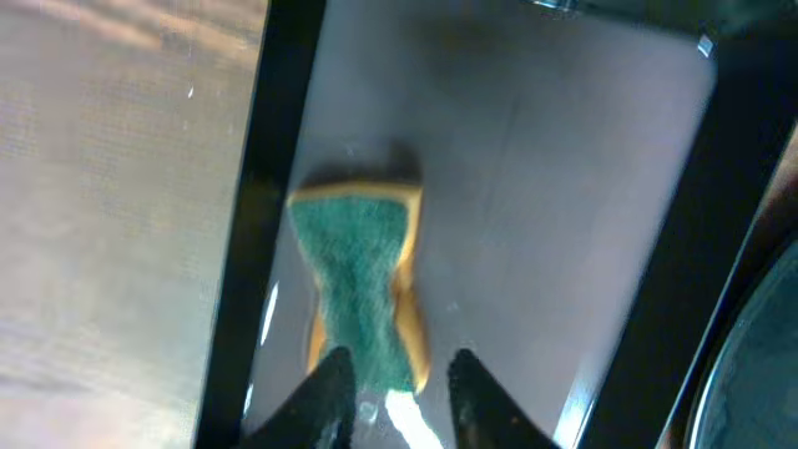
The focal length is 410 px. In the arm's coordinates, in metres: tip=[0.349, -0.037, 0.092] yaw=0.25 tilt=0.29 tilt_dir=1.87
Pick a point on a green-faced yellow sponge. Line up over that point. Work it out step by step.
Green-faced yellow sponge: pixel (353, 217)
Going straight down, the gripper lands at: (403, 265)
Gap right in the image ~ -0.020 m
Gap up in the image ~ 0.025 m
Image right, in the arm's axes = (cos(yaw), sin(yaw)) = (cos(0.25), sin(0.25)) = (0.969, 0.247)
Image up, in the arm's axes = (-sin(yaw), cos(yaw)) = (-0.247, 0.969)
Move = gap right * image right + gap up * image up = -0.020 * (0.969, 0.247) + 0.025 * (-0.247, 0.969) = (-0.026, 0.019) m
Target = tip + move = (0.349, -0.037) + (-0.026, 0.019) = (0.323, -0.018) m
Length of the move = sqrt((-0.026)**2 + 0.019**2) = 0.032 m
Lined up to begin with (within 0.02 m)? 0.032 >= 0.02, so no
